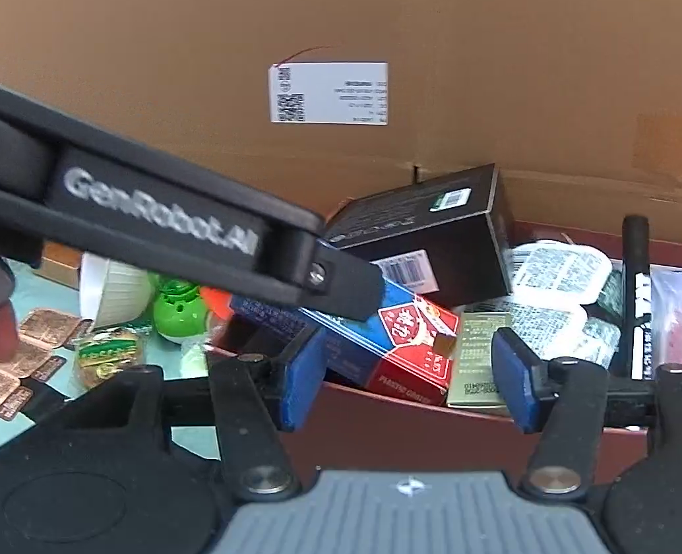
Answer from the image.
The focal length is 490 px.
<question>What's the range from the camera to the spot at pixel (239, 402)?</question>
<answer>~0.082 m.</answer>
<question>For this image, determine the depth of the spot at pixel (427, 198).</question>
<answer>~0.255 m.</answer>
<question>What depth does the camera see the spot at pixel (681, 345) at?</question>
<answer>~0.166 m.</answer>
<question>nearer the camera? the spot at pixel (580, 72) or the spot at pixel (90, 341)</question>
<answer>The spot at pixel (580, 72).</answer>
<question>depth from camera for the spot at pixel (524, 102)</question>
<answer>~0.267 m.</answer>
